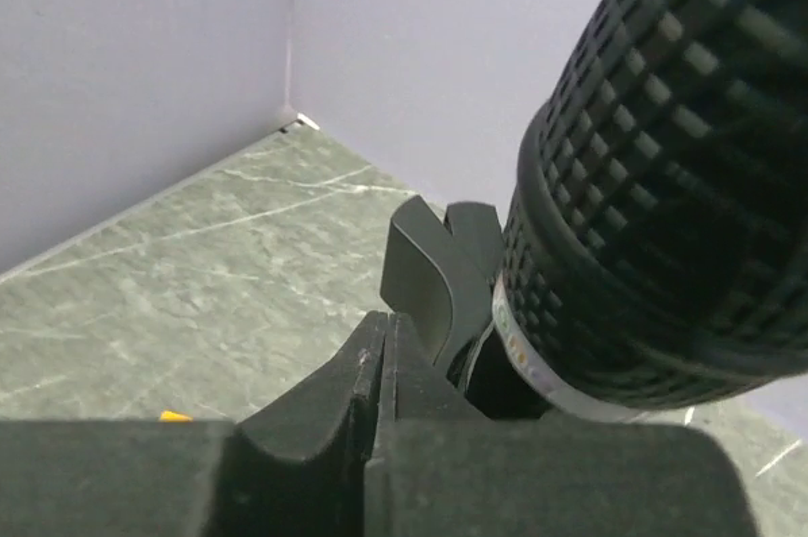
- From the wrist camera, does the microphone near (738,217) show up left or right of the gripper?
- right
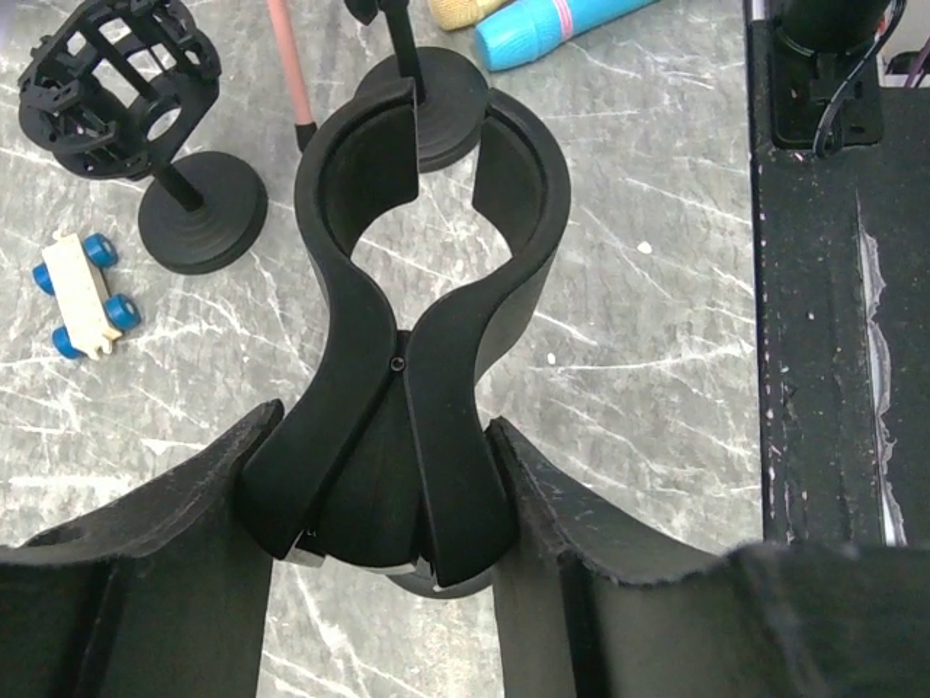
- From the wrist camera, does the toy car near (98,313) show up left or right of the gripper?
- left
